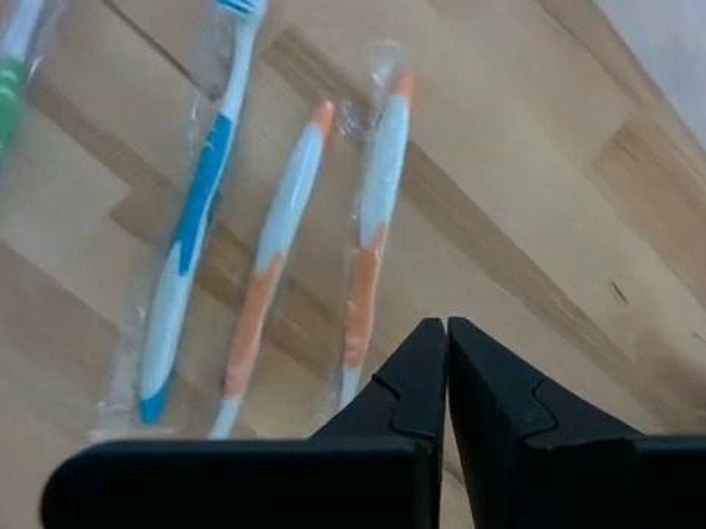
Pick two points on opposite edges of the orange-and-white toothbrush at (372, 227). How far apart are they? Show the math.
Real size ≈ 13.8 cm
Edge pixels: (339, 404), (402, 72)
Size in the image = √((402 − 339)² + (404 − 72)²) = 338 px
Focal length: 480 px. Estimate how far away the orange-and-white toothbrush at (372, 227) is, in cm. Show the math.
Distance from the camera = focal length × real size ÷ size in the image = 480 × 13.8 ÷ 338 = 19.6 cm
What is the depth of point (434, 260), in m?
0.201
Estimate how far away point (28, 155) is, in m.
0.169
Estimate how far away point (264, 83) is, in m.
0.182
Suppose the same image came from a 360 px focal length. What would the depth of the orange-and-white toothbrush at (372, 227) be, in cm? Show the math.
Distance from the camera = focal length × real size ÷ size in the image = 360 × 13.8 ÷ 338 = 14.7 cm
